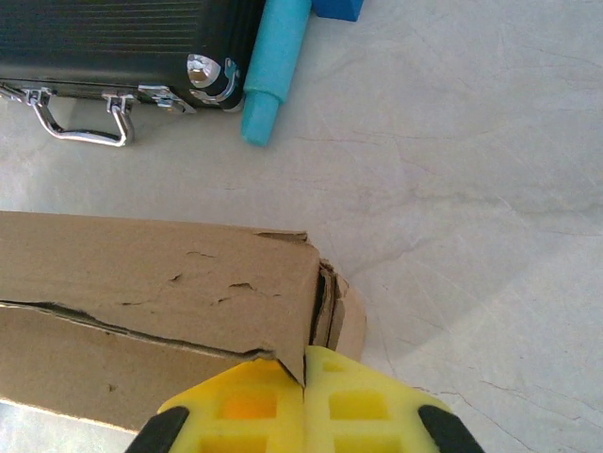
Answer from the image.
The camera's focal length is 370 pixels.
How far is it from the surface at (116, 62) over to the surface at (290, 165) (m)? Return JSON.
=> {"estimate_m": 0.141}
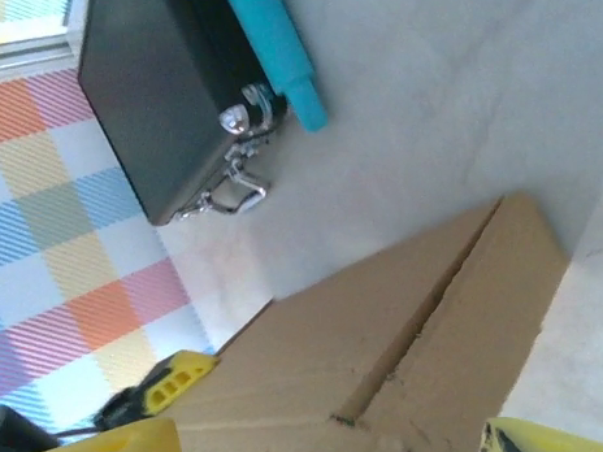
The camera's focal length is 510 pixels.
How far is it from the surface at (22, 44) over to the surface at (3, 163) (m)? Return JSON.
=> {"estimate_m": 0.184}
